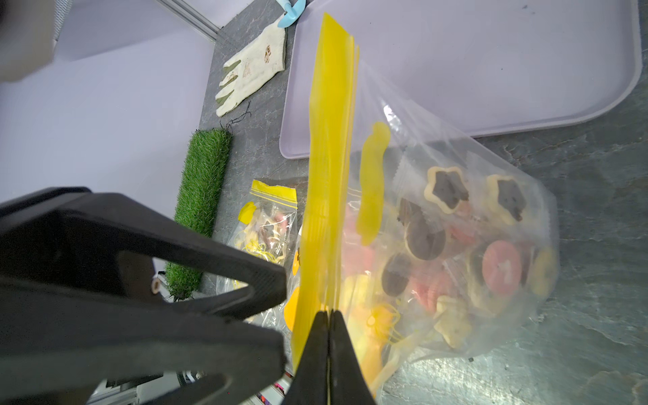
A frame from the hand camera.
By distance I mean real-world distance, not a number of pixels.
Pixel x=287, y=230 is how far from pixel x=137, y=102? About 590 mm
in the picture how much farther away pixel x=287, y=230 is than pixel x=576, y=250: About 156 mm
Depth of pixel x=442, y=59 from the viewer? About 251 mm
